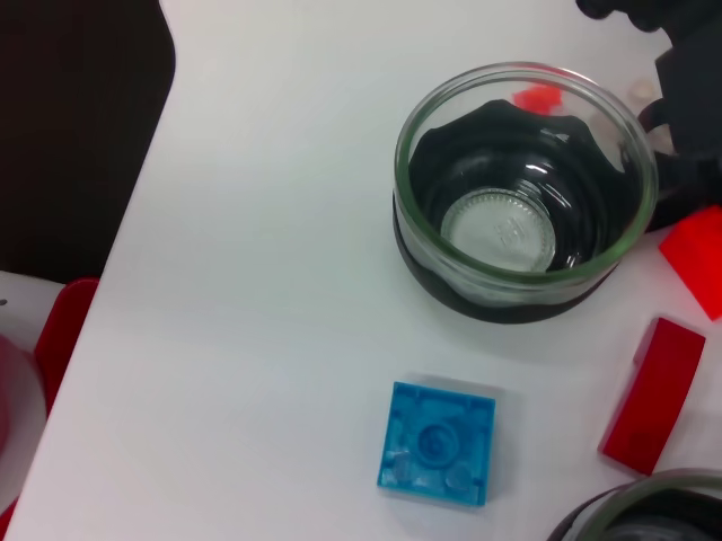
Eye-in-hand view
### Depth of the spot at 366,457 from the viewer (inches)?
Roughly 8.3 inches

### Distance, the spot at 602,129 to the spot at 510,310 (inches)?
Roughly 2.5 inches

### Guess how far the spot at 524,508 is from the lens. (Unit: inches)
Roughly 8.1 inches

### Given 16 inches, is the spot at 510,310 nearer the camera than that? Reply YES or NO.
YES

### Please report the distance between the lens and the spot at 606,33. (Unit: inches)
Roughly 10.9 inches

